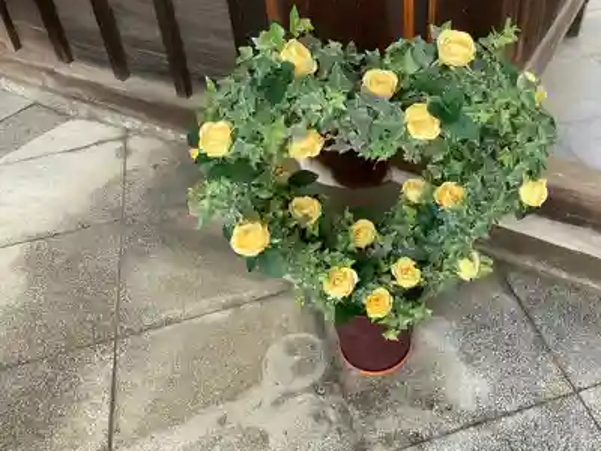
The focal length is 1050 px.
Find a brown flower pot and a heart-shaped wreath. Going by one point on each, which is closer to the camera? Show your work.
Brown flower pot: pixel (371, 346), depth ≈ 190.6 cm
Heart-shaped wreath: pixel (379, 124), depth ≈ 158.8 cm
Depths: 158.8 < 190.6
Answer: heart-shaped wreath
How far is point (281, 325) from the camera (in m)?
2.06
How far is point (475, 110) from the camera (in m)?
1.60
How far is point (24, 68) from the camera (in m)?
2.73
